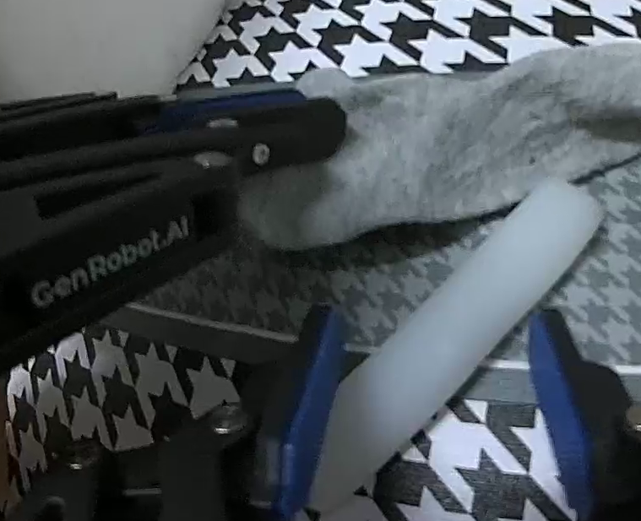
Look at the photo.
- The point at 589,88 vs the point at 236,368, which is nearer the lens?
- the point at 589,88
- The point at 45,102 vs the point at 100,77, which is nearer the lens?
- the point at 45,102
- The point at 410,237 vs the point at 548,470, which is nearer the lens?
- the point at 548,470
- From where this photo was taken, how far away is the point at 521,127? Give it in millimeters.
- around 141 millimetres
